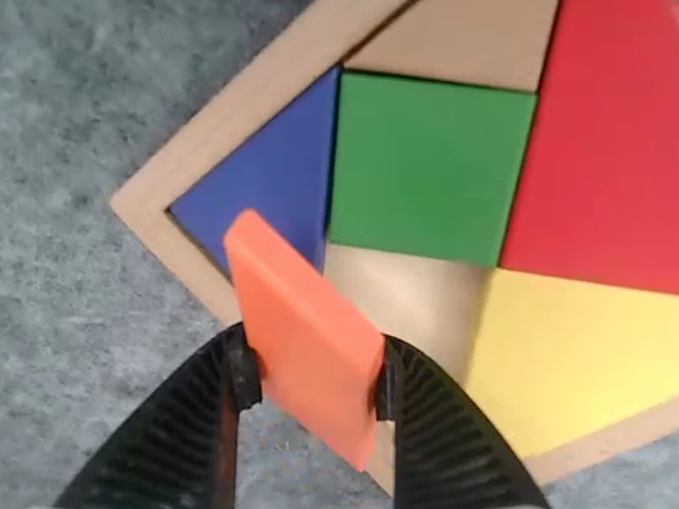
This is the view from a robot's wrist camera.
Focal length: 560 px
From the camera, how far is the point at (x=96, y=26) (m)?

approx. 0.12 m

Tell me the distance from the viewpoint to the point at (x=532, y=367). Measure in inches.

approx. 5 in

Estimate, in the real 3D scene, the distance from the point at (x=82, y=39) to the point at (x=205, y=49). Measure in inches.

approx. 1 in

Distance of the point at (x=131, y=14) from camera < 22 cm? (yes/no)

yes

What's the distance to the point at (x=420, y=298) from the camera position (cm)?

approx. 13 cm

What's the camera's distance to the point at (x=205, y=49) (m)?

approx. 0.12 m

